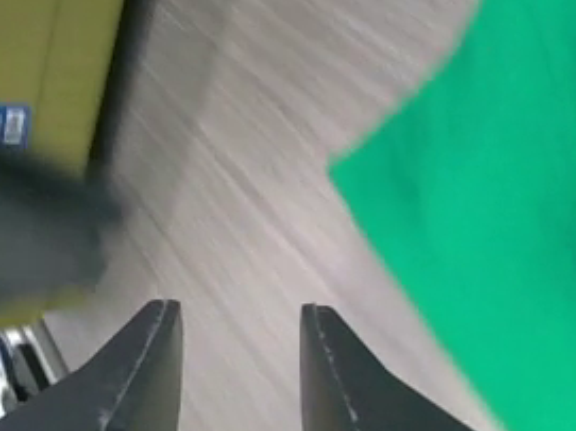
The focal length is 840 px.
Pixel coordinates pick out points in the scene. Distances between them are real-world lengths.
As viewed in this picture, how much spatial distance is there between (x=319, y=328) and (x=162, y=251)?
1.171 feet

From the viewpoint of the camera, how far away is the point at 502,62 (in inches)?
10.24

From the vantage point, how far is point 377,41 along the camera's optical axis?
0.33m

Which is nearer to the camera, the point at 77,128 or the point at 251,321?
the point at 251,321

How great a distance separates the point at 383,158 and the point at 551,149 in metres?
0.07

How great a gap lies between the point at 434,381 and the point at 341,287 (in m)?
0.06

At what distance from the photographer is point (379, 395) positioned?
9.6cm

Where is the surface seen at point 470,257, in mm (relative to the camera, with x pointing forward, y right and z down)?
(263, 57, 13)

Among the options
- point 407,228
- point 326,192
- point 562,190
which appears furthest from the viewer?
point 326,192

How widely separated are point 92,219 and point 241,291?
0.21m

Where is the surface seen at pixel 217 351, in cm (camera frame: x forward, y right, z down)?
(42.9, -3.6, 7.0)

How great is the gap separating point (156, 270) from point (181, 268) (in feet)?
0.09

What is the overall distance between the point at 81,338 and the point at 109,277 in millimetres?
65

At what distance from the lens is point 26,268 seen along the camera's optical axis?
192 millimetres

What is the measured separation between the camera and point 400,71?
32.3 cm

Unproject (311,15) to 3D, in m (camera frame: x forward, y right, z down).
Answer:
(0.364, 0.010, -0.087)

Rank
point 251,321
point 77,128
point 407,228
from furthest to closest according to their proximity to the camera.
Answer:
point 77,128 > point 251,321 > point 407,228

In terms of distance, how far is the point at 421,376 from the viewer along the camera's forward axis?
1.046ft

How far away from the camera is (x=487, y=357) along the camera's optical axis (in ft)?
0.85

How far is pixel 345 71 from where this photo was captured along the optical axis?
0.35 m

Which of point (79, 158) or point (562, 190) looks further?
point (79, 158)

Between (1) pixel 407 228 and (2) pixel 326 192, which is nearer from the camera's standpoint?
(1) pixel 407 228

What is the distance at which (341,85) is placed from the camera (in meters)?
0.35
